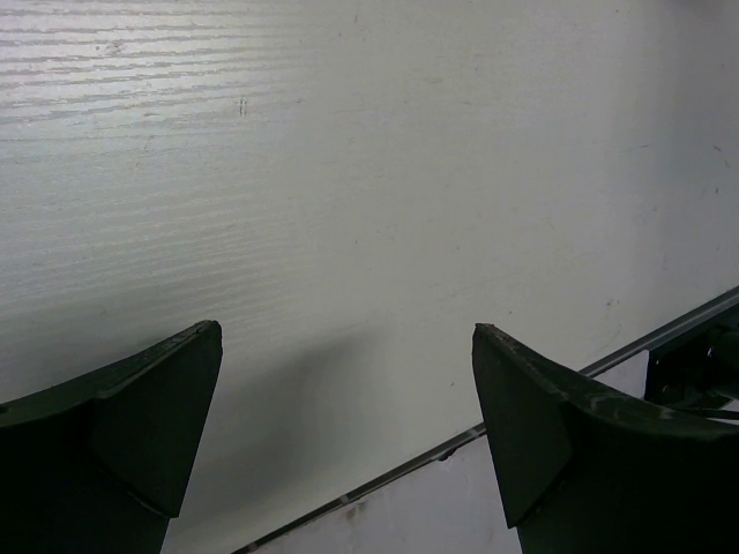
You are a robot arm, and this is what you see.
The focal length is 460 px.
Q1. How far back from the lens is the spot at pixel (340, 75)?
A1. 20.6 cm

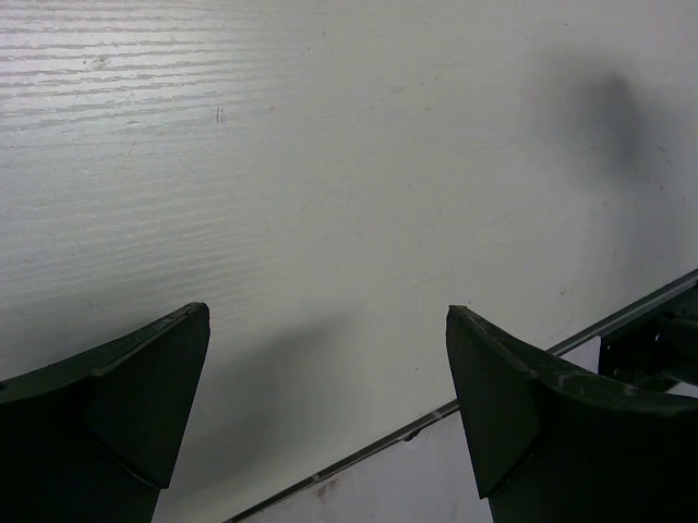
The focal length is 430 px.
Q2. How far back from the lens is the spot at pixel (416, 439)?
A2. 28.2 cm

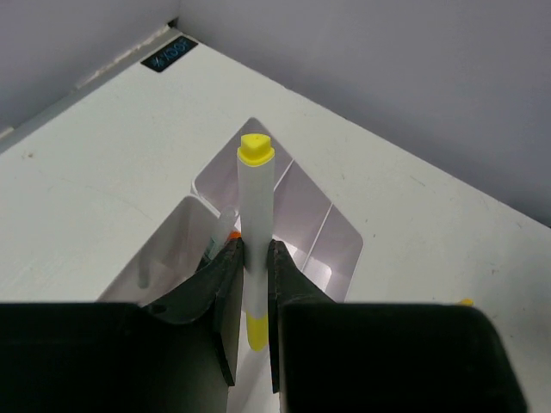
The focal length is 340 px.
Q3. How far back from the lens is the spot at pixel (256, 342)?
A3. 17.7 cm

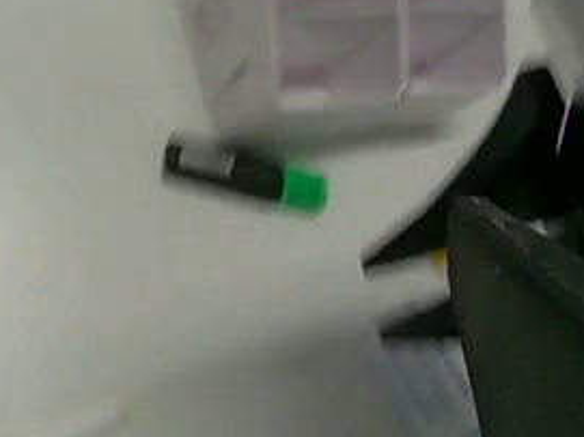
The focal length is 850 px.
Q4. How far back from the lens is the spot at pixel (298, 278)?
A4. 51.7 cm

